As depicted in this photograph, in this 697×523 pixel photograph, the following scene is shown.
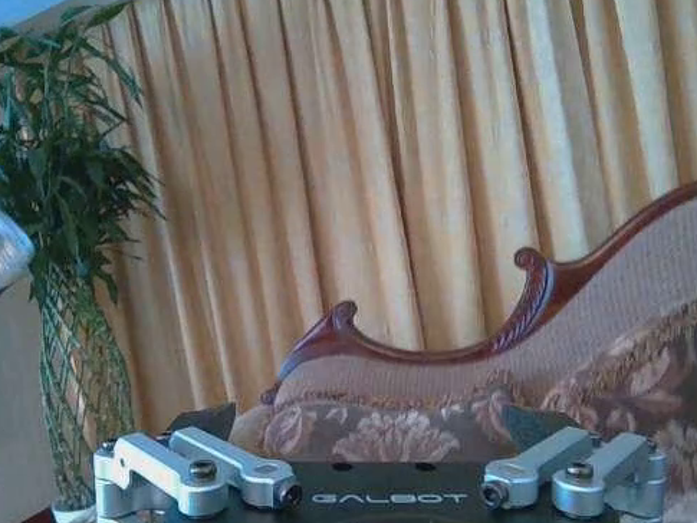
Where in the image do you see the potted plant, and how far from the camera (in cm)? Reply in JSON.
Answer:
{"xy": [49, 194], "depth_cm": 187.2}

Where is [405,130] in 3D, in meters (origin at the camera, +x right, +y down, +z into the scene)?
(0.218, -0.497, 2.154)

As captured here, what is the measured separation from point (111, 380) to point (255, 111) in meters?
1.217

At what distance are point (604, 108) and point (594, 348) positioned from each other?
0.934 meters

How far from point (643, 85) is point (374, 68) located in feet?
3.052

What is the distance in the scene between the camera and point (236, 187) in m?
2.439

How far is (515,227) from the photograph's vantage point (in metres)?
2.012

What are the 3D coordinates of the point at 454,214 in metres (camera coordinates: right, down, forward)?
(0.395, -0.172, 2.099)

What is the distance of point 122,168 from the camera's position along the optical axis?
1.993 m

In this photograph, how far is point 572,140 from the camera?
6.246ft

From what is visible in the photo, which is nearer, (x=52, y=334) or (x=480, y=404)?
(x=480, y=404)

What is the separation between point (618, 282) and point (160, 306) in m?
1.992

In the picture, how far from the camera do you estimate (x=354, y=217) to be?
226.4 centimetres

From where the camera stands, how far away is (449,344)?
2157mm

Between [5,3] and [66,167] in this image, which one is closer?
[66,167]

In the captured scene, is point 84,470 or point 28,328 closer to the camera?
point 84,470

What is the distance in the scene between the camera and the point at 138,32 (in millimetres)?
2555

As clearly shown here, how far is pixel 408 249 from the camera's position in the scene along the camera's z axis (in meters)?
2.172
